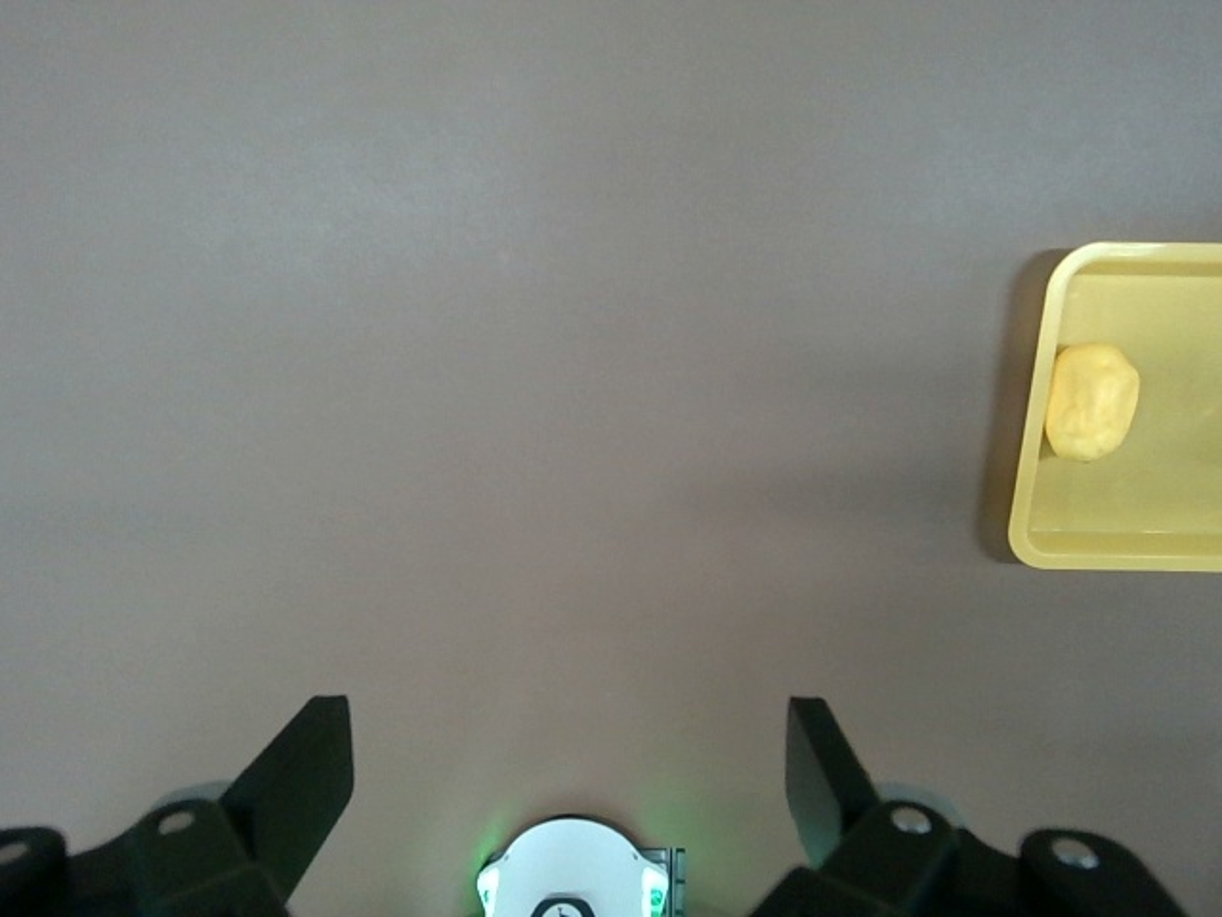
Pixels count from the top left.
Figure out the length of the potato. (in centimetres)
9.1
